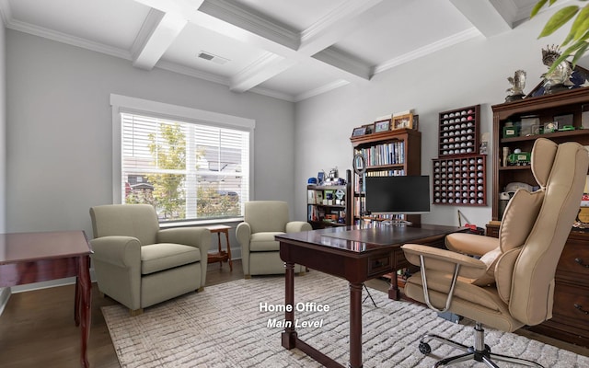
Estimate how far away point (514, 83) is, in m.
2.730
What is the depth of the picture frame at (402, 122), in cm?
371.7
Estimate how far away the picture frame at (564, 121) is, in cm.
256.6
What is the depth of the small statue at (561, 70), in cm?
247.7
